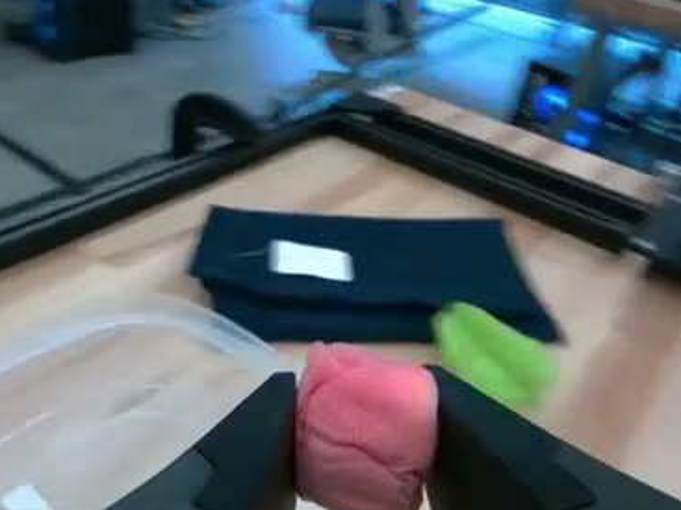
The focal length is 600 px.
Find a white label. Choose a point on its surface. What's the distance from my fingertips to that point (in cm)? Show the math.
Where the fingertips would meet: pixel (354, 397), depth ≈ 11.0 cm
White label: pixel (295, 258), depth ≈ 41.4 cm
Forward = object depth - fingertip depth = 41.4 - 11.0 = 30.4 cm
Right of the fingertips ≈ -1.2 cm
Down from the fingertips ≈ -4.2 cm
Total distance = √(forward² + right² + down²) = √(30.4² + (-1.2)² + (-4.2)²) = 30.7 cm
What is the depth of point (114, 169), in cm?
234.6
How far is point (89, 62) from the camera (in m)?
3.314
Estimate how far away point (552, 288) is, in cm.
43.7
